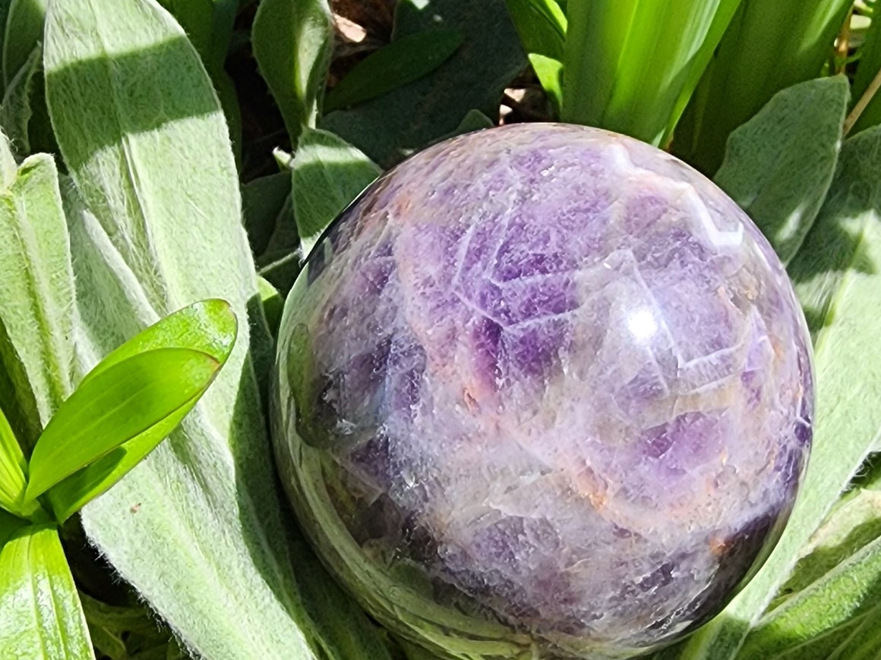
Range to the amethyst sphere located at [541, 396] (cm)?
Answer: 22.1
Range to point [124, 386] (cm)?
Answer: 22.3
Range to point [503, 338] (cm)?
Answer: 22.1
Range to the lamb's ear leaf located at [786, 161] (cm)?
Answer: 27.6
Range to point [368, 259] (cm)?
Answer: 23.0
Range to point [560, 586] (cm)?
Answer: 22.7
